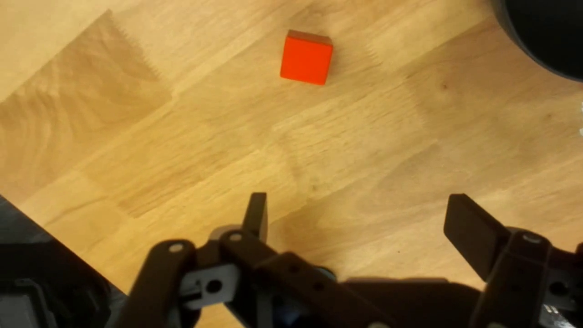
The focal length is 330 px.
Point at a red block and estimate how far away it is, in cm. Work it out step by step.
Position in the image: (306, 60)
Edge pixels: (302, 81), (311, 33)
Size in the image = sqrt((311 - 302)^2 + (81 - 33)^2) = 49 px
True size ≈ 3.5 cm
Depth = focal length * true size / size in the image = 330 * 3.5 / 49 = 23.6 cm
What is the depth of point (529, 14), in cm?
23.2
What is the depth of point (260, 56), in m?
0.266
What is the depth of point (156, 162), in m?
0.321
